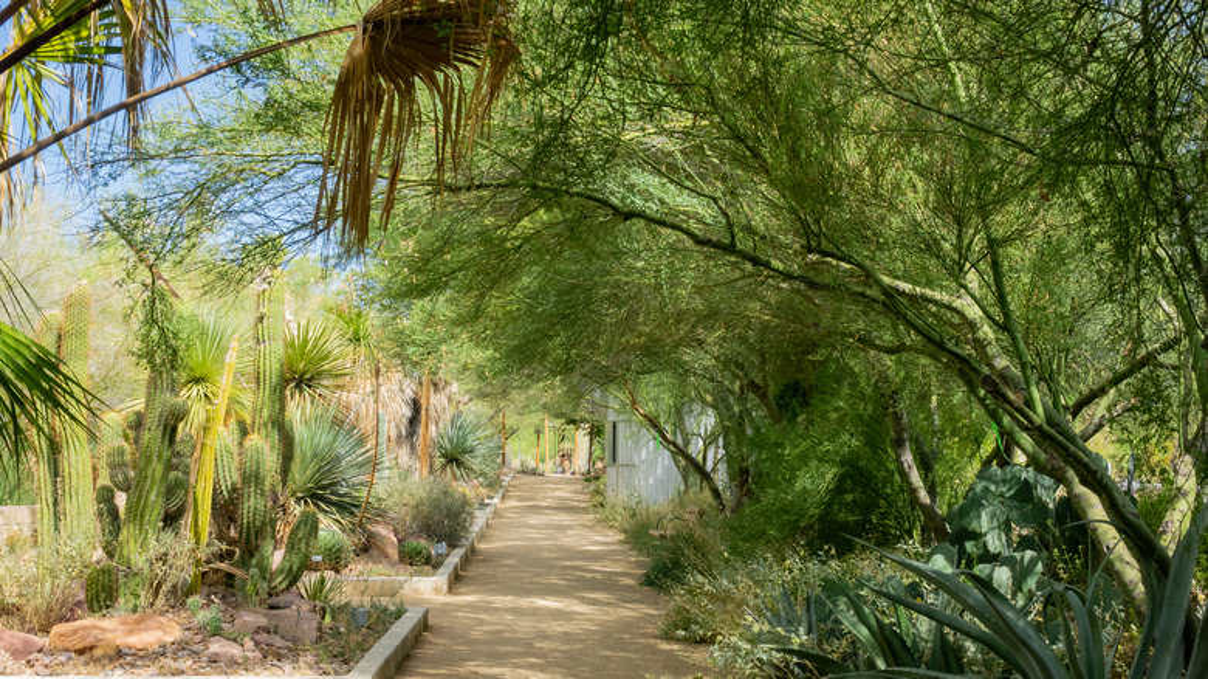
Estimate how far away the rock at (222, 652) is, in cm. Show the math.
Edges: (204, 649), (245, 656)
Physical size ~ 32.4 cm
Size in pixels = sqrt((245 - 204)**2 + (656 - 649)**2) = 42 px
Focal length ~ 1080 px
Distance from the camera = focal length * physical size / size in pixels = 1080 * 32.4 / 42 = 833.1 cm
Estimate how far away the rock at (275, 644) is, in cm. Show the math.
Edges: (253, 643), (294, 647)
Physical size ~ 34.6 cm
Size in pixels = sqrt((294 - 253)**2 + (647 - 643)**2) = 41 px
Distance from the camera = focal length * physical size / size in pixels = 1080 * 34.6 / 41 = 911.4 cm
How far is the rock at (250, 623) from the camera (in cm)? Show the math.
Edges: (232, 621), (268, 626)
Physical size ~ 31.6 cm
Size in pixels = sqrt((268 - 232)**2 + (626 - 621)**2) = 36 px
Distance from the camera = focal length * physical size / size in pixels = 1080 * 31.6 / 36 = 948.0 cm
